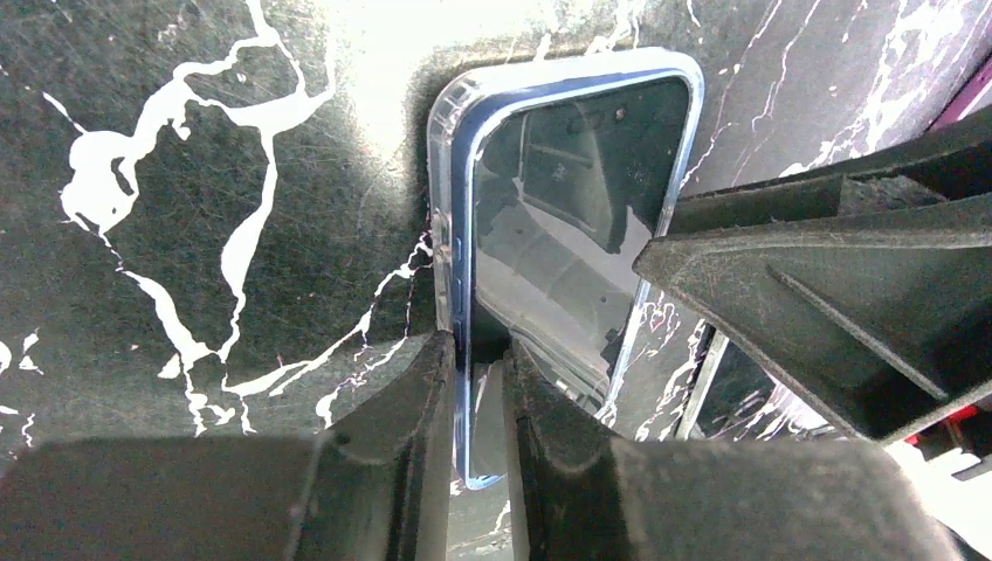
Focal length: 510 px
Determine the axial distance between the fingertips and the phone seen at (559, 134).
To be level with the phone seen at (559, 134), the gripper must still advance 1.8cm.
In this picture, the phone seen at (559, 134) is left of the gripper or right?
Compared with the jaws, the phone seen at (559, 134) is off to the right.
